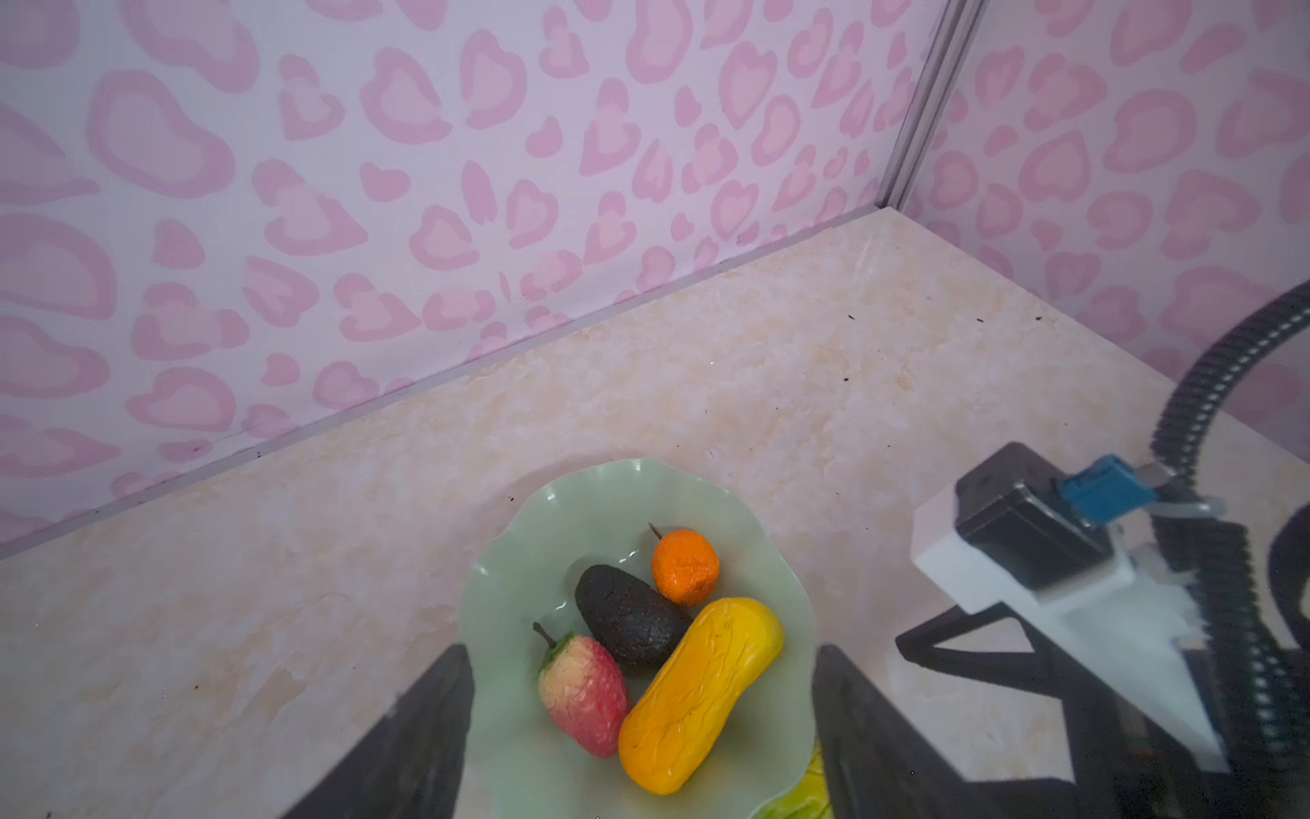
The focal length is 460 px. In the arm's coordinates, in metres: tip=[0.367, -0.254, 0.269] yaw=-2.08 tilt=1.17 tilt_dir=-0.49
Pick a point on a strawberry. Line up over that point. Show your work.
Strawberry: at (580, 680)
Spot straight below the gripper: (645, 771)
Error right in the image ~ -0.040 m
Error up in the image ~ 0.042 m
Image right, in the arm's axes = (cos(yaw), sin(yaw)) = (cos(-2.08), sin(-2.08)) = (-0.487, -0.873)
Image up, in the arm's axes = (-sin(yaw), cos(yaw)) = (0.873, -0.487)
Move = error right * image right + error up * image up = -0.040 * (-0.487, -0.873) + 0.042 * (0.873, -0.487) = (0.056, 0.014) m
New position = tip + move = (0.367, -0.254) + (0.056, 0.014) = (0.423, -0.240) m
Distance to move = sqrt(0.056**2 + 0.014**2) = 0.058 m
Lined up before moving (within 0.02 m)? 0.058 >= 0.02, so no
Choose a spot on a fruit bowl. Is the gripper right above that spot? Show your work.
Fruit bowl: at (580, 524)
Spot straight below the gripper: (645, 771)
Error right in the image ~ -0.049 m
Error up in the image ~ 0.148 m
Image right, in the arm's axes = (cos(yaw), sin(yaw)) = (cos(-2.08), sin(-2.08)) = (-0.487, -0.873)
Image up, in the arm's axes = (-sin(yaw), cos(yaw)) = (0.873, -0.487)
Move = error right * image right + error up * image up = -0.049 * (-0.487, -0.873) + 0.148 * (0.873, -0.487) = (0.153, -0.029) m
New position = tip + move = (0.367, -0.254) + (0.153, -0.029) = (0.520, -0.283) m
Distance to move = sqrt(0.153**2 + (-0.029)**2) = 0.156 m
Lined up (within 0.02 m)? 0.156 >= 0.02, so no
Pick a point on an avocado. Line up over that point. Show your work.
Avocado: at (638, 624)
Spot straight below the gripper: (645, 771)
Error right in the image ~ -0.003 m
Error up in the image ~ 0.074 m
Image right, in the arm's axes = (cos(yaw), sin(yaw)) = (cos(-2.08), sin(-2.08)) = (-0.487, -0.873)
Image up, in the arm's axes = (-sin(yaw), cos(yaw)) = (0.873, -0.487)
Move = error right * image right + error up * image up = -0.003 * (-0.487, -0.873) + 0.074 * (0.873, -0.487) = (0.066, -0.033) m
New position = tip + move = (0.367, -0.254) + (0.066, -0.033) = (0.433, -0.287) m
Distance to move = sqrt(0.066**2 + (-0.033)**2) = 0.074 m
Lined up before moving (within 0.02 m)? 0.074 >= 0.02, so no
